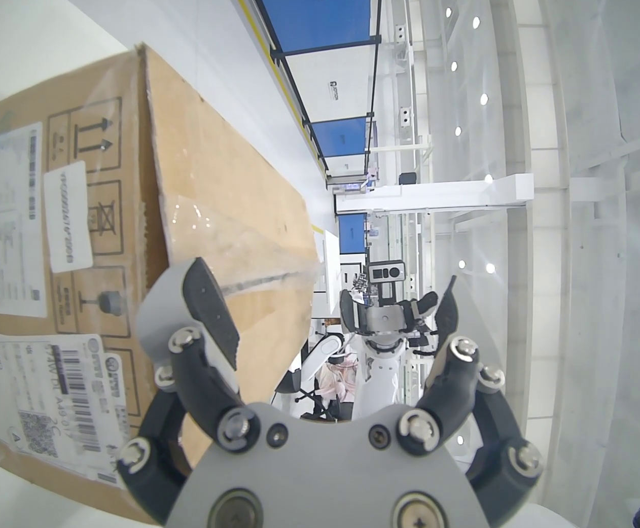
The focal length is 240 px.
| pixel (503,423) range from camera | 0.07 metres |
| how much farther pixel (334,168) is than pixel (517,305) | 1.06 metres |
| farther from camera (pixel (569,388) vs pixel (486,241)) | pixel (486,241) |
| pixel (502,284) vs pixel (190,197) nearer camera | pixel (190,197) |
